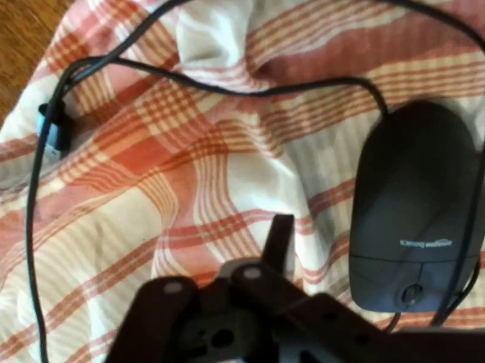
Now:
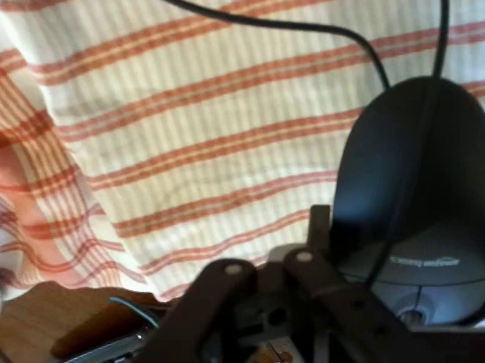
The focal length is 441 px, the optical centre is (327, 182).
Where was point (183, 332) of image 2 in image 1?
on the gripper
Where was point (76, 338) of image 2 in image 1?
out of view
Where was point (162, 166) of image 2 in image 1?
hidden
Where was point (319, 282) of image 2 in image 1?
on the gripper
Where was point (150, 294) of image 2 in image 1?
out of view
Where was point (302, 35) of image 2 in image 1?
out of view
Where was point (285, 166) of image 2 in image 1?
out of view
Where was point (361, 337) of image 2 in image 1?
on the gripper
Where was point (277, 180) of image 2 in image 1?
out of view
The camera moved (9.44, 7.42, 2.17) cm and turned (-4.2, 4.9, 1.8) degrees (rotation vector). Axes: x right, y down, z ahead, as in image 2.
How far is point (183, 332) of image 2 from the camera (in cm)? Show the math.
In image 1: it moves with the camera, so can't triangulate
Estimated depth ≈ 9.2 cm
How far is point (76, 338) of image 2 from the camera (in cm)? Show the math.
In image 1: out of view, so can't triangulate
Estimated depth ≈ 35.6 cm
